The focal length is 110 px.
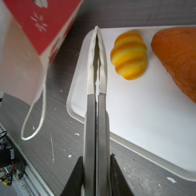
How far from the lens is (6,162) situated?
39.6 centimetres

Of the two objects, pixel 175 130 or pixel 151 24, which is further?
pixel 151 24

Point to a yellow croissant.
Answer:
(128, 56)

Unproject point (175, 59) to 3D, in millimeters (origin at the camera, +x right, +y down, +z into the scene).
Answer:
(114, -53, 164)

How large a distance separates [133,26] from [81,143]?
0.29 metres

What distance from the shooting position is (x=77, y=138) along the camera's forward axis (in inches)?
11.46

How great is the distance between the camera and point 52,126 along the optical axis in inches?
13.55

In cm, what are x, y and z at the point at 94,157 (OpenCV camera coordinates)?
(-0.3, 3.8, 7.4)

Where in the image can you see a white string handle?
(36, 118)

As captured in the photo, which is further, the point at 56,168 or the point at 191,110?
the point at 56,168

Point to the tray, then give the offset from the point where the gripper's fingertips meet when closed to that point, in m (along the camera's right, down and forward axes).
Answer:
[159,129], offset (0.111, 0.002, 0.104)

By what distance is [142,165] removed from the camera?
207 mm

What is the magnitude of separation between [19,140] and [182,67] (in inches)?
21.86

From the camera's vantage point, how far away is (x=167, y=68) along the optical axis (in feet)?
0.59

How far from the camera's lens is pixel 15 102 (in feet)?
1.58

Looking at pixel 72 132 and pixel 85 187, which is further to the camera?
pixel 72 132

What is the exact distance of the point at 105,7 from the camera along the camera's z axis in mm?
291

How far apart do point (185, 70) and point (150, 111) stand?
0.08 meters

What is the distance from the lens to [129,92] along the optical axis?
232mm

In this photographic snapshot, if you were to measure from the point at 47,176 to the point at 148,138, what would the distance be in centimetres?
31.4
